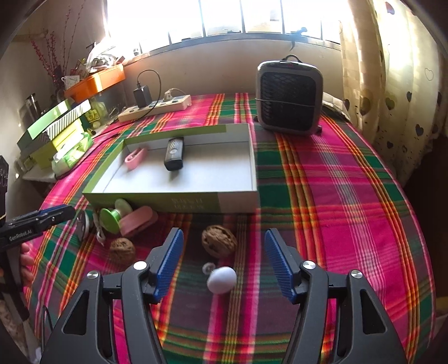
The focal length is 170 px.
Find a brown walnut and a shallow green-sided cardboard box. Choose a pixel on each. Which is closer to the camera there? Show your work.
Brown walnut: at (219, 240), depth ≈ 13.9 cm
Shallow green-sided cardboard box: at (240, 197), depth ≈ 16.4 cm
Compare the depths: 13.9 < 16.4
Closer to the camera: brown walnut
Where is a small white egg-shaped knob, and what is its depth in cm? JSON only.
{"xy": [221, 279], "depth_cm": 11.8}
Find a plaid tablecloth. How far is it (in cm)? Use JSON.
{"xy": [321, 179], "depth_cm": 20.5}
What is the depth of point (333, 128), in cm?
30.3
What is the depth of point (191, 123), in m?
0.358
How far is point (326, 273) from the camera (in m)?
0.064
